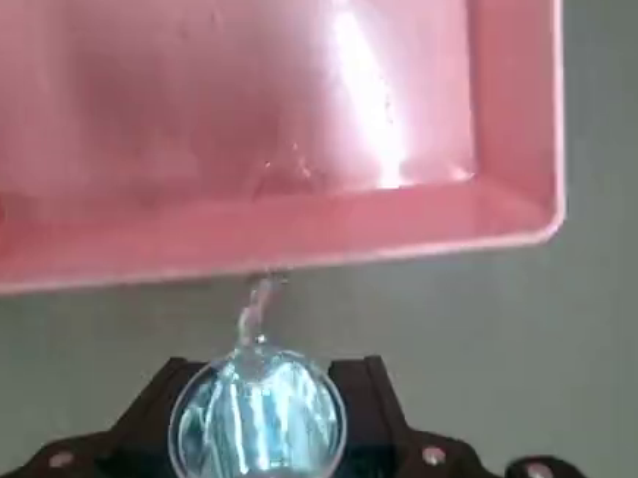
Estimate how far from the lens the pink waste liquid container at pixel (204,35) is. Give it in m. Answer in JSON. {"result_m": 0.324}
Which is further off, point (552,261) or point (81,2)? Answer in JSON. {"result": "point (552,261)"}
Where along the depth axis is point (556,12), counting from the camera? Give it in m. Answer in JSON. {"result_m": 0.228}
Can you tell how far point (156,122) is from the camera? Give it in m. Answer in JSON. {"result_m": 0.338}
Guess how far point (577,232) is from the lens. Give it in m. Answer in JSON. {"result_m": 0.363}
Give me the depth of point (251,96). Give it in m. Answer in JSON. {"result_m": 0.334}
